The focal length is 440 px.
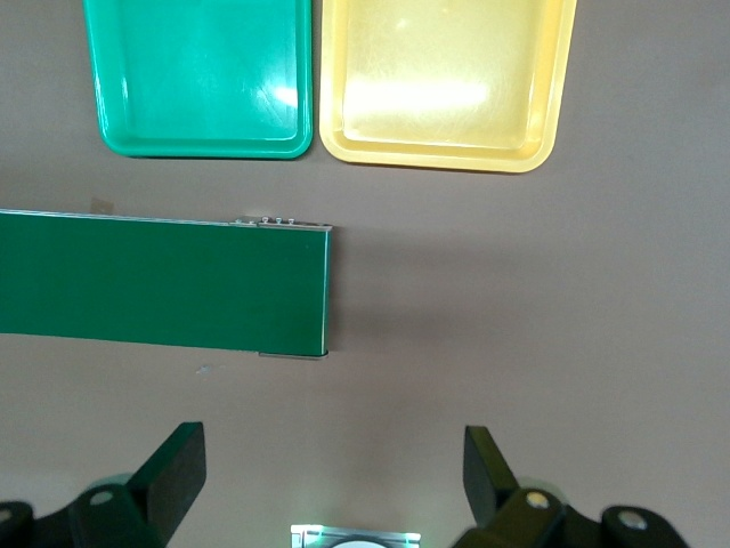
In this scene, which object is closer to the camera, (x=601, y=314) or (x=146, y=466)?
(x=146, y=466)

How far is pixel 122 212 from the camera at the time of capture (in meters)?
0.564

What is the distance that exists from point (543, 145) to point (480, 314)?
21.8 centimetres

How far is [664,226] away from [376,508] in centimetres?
55.2

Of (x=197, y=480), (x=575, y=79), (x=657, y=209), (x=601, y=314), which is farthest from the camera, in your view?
(x=601, y=314)

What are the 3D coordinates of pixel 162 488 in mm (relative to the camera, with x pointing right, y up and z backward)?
(-56, -58, -119)

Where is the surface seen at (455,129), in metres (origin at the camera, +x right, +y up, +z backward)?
(0.103, 0.172, -0.516)

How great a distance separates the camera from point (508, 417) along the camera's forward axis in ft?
1.997

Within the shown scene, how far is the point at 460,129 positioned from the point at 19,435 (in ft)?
2.521

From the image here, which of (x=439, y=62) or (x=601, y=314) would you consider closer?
(x=439, y=62)

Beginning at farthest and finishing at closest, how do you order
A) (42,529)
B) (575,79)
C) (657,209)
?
(657,209) → (575,79) → (42,529)

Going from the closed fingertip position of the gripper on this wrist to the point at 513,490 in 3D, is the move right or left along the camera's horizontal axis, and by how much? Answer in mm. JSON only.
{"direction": "right", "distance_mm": 48}

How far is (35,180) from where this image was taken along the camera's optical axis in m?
0.559

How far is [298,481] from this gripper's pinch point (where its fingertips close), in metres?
0.556

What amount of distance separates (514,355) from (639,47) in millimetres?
387

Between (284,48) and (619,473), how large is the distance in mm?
717

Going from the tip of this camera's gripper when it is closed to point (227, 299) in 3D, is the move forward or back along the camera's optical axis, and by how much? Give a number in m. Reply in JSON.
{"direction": "forward", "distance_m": 0.348}

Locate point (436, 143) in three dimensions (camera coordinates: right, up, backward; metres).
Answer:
(0.081, 0.157, -0.521)

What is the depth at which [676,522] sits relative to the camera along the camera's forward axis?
2.093 ft

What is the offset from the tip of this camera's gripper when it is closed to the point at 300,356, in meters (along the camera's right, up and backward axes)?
(-0.071, -0.038, -0.372)

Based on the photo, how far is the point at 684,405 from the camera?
591 millimetres

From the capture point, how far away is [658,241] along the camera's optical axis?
21.16 inches

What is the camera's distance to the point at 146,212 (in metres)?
0.562

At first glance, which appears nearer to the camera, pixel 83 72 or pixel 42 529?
pixel 42 529

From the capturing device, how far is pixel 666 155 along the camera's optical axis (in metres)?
0.512

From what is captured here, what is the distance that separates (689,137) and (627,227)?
0.389ft

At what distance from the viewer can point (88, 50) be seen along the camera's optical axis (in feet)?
1.692
